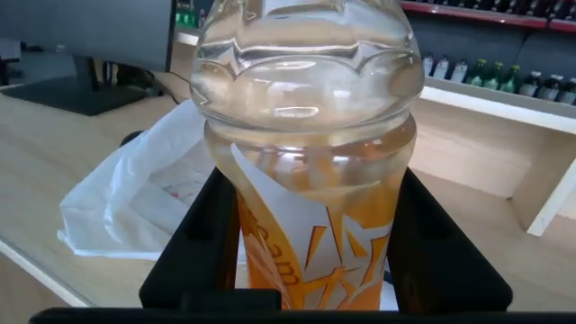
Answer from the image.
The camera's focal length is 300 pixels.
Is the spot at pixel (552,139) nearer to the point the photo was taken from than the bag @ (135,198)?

Nope.

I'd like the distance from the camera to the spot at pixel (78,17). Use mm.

Its depth is about 619 millimeters.

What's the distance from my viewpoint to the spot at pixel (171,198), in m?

I'd say 0.390 meters.

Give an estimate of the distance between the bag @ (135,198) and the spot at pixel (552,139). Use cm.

That's roughly 60.9 centimeters.

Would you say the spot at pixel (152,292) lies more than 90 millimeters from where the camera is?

Nope.

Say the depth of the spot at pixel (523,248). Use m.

0.424 meters.

